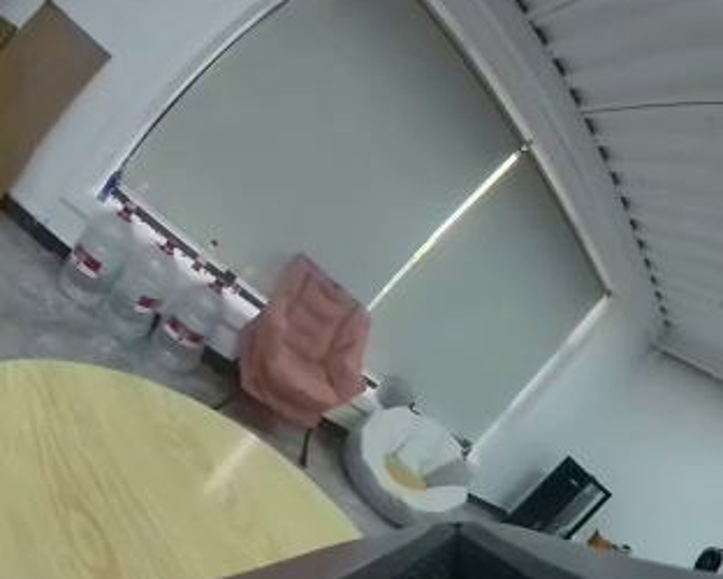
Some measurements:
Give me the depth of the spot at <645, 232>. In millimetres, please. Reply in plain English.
The camera sees the spot at <645, 232> at a depth of 2283 millimetres.

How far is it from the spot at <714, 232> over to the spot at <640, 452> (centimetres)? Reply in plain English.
The vector from the spot at <714, 232> to the spot at <640, 452> has a length of 206.7 centimetres.

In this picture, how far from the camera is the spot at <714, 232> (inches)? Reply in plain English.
Looking through the camera, the spot at <714, 232> is about 64.0 inches away.

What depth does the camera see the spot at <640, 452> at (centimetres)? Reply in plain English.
The distance between the lens and the spot at <640, 452> is 227.1 centimetres.

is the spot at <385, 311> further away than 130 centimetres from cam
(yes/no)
yes

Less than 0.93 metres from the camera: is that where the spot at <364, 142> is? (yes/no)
no

